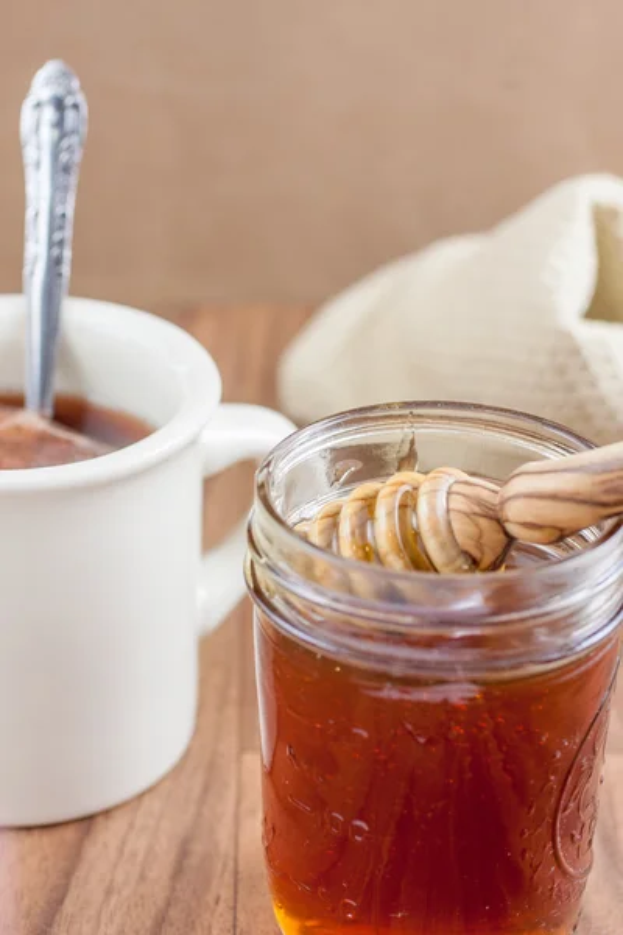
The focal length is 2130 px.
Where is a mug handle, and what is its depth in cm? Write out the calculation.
Location: (220, 455)
Opposite edges: (209, 631), (246, 405)
Size in pixels = sqrt((246 - 209)**2 + (631 - 405)**2) = 229 px
True size ~ 4.7 cm
Distance = focal length * true size / size in pixels = 2130 * 4.7 / 229 = 43.7 cm
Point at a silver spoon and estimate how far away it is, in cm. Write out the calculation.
Location: (49, 217)
Opposite edges: (39, 413), (58, 61)
Size in pixels = sqrt((58 - 39)**2 + (413 - 61)**2) = 353 px
True size ~ 7.6 cm
Distance = focal length * true size / size in pixels = 2130 * 7.6 / 353 = 45.9 cm
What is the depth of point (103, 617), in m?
0.407
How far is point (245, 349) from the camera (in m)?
0.586
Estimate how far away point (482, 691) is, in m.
0.355
